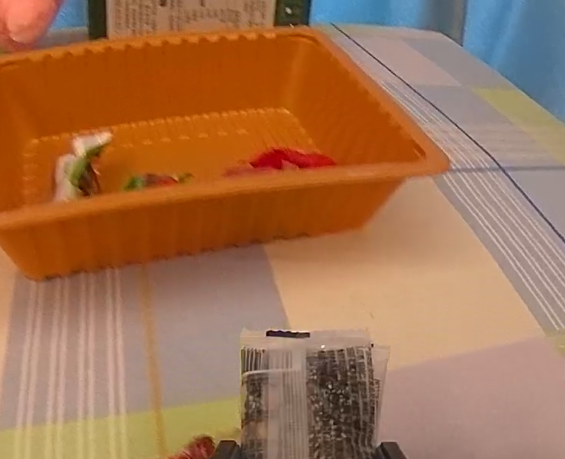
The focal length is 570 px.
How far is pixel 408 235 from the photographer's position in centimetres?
36.5

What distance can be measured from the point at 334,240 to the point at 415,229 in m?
0.06

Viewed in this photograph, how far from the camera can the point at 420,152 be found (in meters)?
0.33

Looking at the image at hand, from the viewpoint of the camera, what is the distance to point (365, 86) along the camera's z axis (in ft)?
1.27

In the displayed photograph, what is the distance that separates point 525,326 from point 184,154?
258mm

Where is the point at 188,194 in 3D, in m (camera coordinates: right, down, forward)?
(-0.044, -0.017, 0.270)

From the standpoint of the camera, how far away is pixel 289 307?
0.989 feet

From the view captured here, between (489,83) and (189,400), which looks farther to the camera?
(489,83)

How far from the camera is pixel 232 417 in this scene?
0.24 m

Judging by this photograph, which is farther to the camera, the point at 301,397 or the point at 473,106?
the point at 473,106

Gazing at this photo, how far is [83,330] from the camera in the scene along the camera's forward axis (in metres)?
0.28

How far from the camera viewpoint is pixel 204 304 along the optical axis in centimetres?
29.8

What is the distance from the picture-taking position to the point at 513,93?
616 mm

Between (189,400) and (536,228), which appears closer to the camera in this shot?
(189,400)

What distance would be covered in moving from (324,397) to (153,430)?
0.11 m

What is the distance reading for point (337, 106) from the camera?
1.358 feet

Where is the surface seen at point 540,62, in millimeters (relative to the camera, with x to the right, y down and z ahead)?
(419, -290, 863)

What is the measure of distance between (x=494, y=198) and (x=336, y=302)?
0.591 feet

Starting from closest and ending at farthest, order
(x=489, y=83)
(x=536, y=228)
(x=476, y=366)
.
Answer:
(x=476, y=366), (x=536, y=228), (x=489, y=83)

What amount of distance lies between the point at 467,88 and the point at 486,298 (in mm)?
351

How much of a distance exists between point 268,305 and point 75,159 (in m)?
0.16

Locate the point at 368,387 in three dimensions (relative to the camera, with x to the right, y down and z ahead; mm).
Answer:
(24, 45, 157)

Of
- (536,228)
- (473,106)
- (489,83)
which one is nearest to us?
(536,228)
